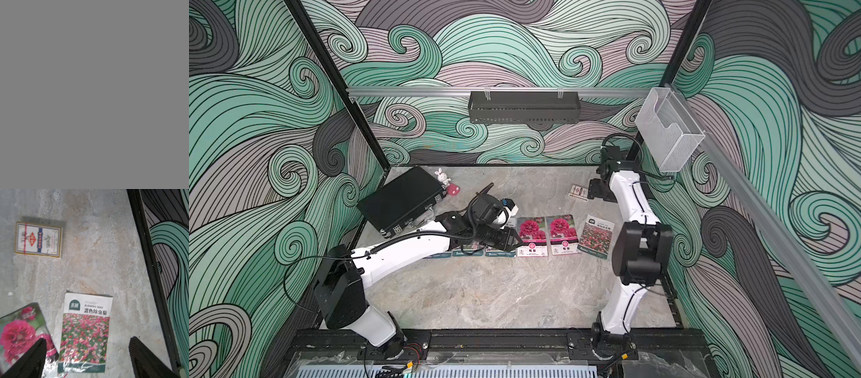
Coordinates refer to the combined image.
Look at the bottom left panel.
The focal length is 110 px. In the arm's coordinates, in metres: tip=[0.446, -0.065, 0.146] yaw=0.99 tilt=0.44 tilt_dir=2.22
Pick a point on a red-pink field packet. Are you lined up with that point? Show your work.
Red-pink field packet: pixel (85, 332)
Going straight down, the gripper lands at: (74, 301)
Error right in the picture ≈ 0.026 m
Error up in the picture ≈ -0.070 m
Picture right, in the arm's axes = (cos(yaw), sin(yaw)) = (cos(0.99), sin(0.99)) = (0.549, 0.836)
Picture up, in the arm's axes = (-sin(yaw), cos(yaw)) = (-0.836, 0.549)
Move = error right · picture right + error up · picture up = 0.026 · (0.549, 0.836) + (-0.070) · (-0.836, 0.549) = (0.073, -0.017) m
New position = tip + move = (0.446, -0.065) + (0.073, -0.017) = (0.519, -0.082) m
Distance to move = √(0.073² + (-0.017)²) = 0.075 m
Lined up (within 0.02 m)? 0.075 ≥ 0.02, so no
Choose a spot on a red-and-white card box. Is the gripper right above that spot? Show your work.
Red-and-white card box: pixel (39, 239)
Going straight down, the gripper lands at: (74, 301)
Error right in the picture ≈ -0.075 m
Error up in the picture ≈ 0.125 m
Picture right, in the arm's axes = (cos(yaw), sin(yaw)) = (cos(0.99), sin(0.99)) = (0.549, 0.836)
Picture up, in the arm's axes = (-sin(yaw), cos(yaw)) = (-0.836, 0.549)
Move = error right · picture right + error up · picture up = -0.075 · (0.549, 0.836) + 0.125 · (-0.836, 0.549) = (-0.146, 0.006) m
New position = tip + move = (0.446, -0.065) + (-0.146, 0.006) = (0.300, -0.059) m
Distance to move = √((-0.146)² + 0.006²) = 0.146 m
Lined up (within 0.02 m)? 0.146 ≥ 0.02, so no
